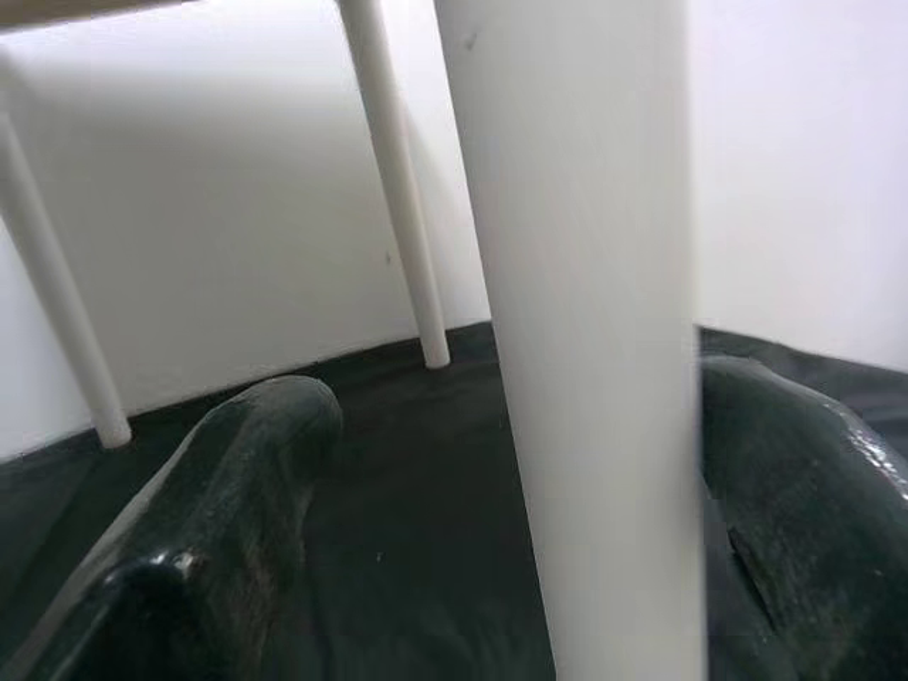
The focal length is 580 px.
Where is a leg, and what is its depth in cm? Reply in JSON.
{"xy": [588, 283], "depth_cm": 8.2}
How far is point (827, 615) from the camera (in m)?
0.064
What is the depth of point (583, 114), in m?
0.074
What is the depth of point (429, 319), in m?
0.620
